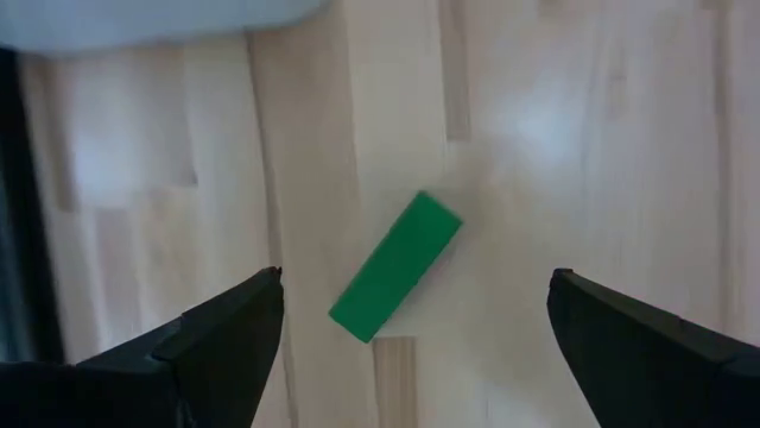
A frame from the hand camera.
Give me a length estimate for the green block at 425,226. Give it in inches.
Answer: Approx. 2.9 in.
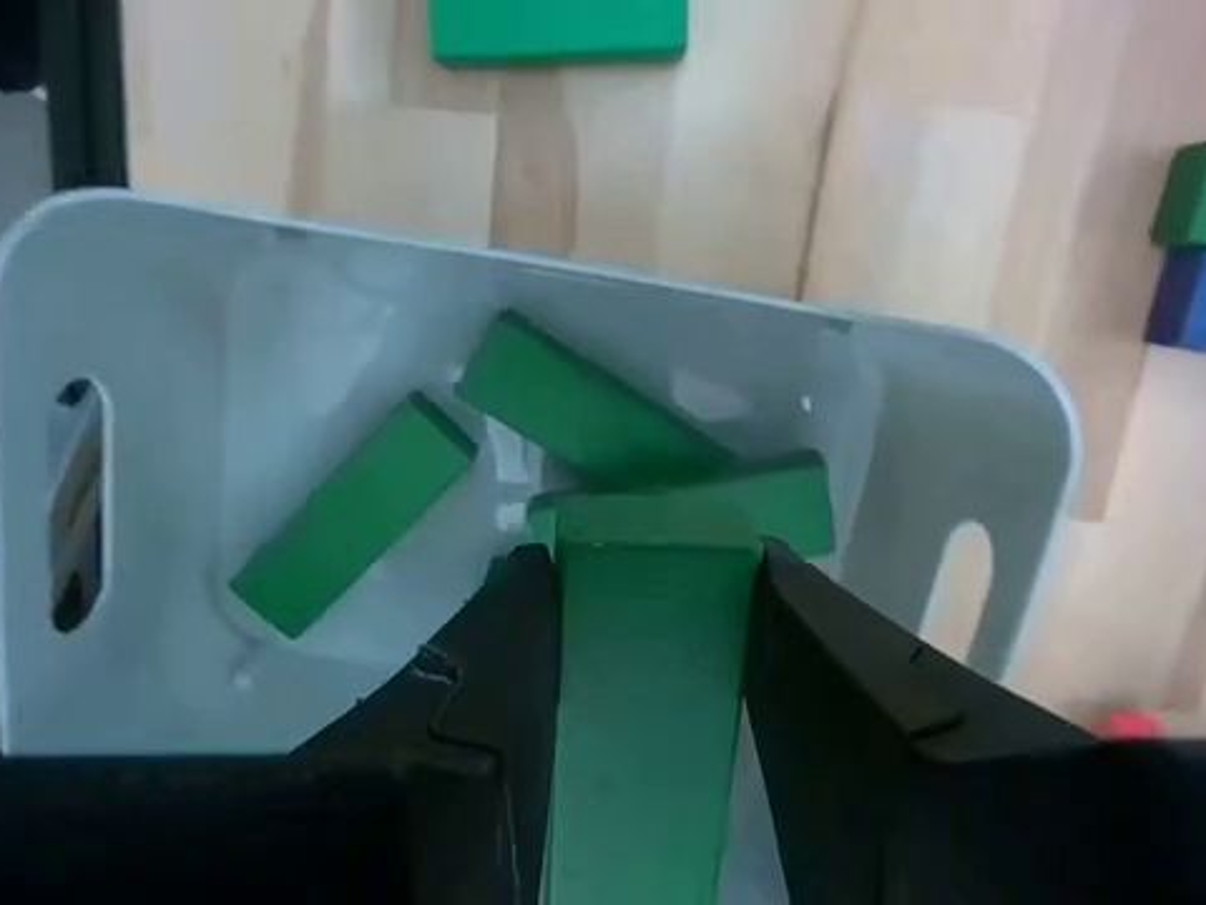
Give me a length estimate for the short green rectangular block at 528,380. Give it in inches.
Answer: Approx. 2.4 in.
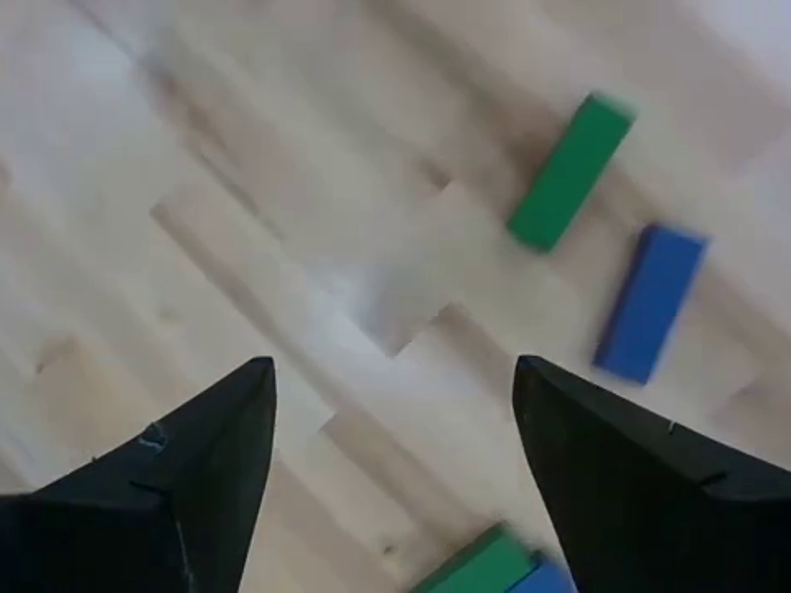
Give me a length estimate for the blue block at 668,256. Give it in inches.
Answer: Approx. 2.8 in.
